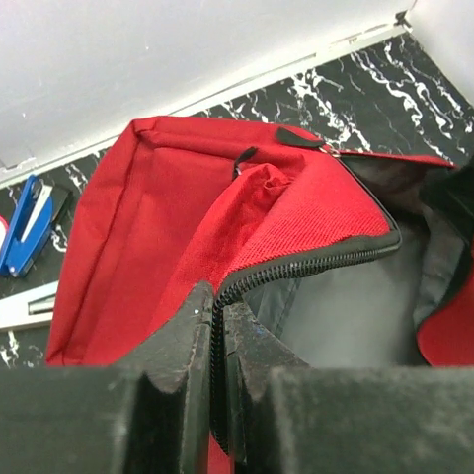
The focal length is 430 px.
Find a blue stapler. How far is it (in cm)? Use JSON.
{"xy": [44, 199], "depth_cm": 61.4}
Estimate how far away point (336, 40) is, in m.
0.785
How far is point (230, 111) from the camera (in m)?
0.718
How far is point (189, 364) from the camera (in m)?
0.077
